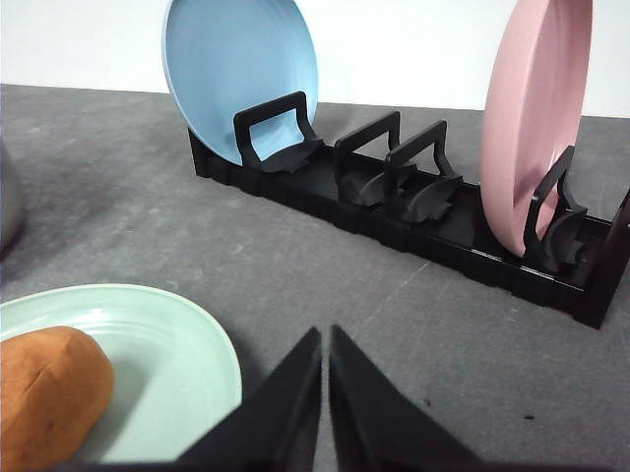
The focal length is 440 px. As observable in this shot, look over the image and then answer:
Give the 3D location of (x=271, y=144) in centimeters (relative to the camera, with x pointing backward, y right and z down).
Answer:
(-49.1, -5.8, -10.0)

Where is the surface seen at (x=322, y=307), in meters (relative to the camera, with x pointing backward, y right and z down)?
(-0.311, -0.001, 0.051)

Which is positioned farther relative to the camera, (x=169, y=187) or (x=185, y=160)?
(x=185, y=160)

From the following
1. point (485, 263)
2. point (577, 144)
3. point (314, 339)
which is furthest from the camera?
point (577, 144)

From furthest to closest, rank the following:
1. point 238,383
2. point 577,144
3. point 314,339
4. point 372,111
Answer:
point 372,111
point 577,144
point 238,383
point 314,339

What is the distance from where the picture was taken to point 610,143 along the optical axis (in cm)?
56.5

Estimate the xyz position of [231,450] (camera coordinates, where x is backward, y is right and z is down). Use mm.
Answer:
(-69, -14, 33)

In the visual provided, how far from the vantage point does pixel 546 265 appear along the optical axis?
1.013 ft

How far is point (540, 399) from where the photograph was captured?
24.8 cm

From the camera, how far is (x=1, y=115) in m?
0.67

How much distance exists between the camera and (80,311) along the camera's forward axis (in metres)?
0.29

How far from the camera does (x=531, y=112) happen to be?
1.142 ft

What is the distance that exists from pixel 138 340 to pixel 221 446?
0.763 feet

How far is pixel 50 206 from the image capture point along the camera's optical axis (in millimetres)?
434

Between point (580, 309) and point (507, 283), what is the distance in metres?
0.05

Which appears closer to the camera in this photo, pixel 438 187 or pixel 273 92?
pixel 438 187

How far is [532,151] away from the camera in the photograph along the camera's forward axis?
378 millimetres

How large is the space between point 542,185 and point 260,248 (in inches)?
8.58

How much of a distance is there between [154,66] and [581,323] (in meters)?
0.73

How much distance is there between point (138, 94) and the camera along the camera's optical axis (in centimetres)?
76.3

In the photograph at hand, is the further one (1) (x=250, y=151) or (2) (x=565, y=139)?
(1) (x=250, y=151)

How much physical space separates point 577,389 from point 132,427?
24.3 centimetres

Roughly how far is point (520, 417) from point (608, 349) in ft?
0.29
